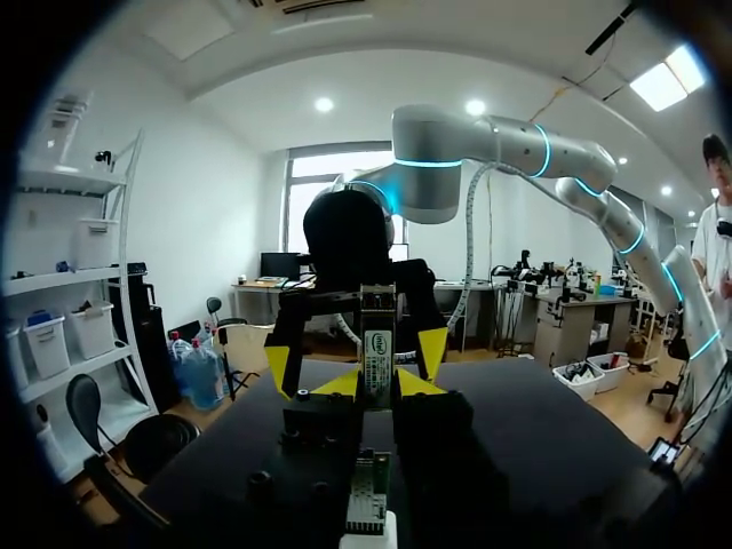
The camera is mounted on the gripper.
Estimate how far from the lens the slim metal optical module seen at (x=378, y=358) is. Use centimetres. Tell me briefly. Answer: Its depth is about 12cm.
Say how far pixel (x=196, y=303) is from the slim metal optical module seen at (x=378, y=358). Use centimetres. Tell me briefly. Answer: It comes to 251cm.
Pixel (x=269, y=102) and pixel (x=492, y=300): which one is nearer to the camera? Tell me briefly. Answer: Pixel (x=269, y=102) is closer to the camera.
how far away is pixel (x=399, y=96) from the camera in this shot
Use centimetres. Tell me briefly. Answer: 179cm from the camera.
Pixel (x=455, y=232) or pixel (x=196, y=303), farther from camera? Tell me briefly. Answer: Pixel (x=455, y=232) is deeper.
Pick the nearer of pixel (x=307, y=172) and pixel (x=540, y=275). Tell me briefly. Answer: Looks like pixel (x=540, y=275).
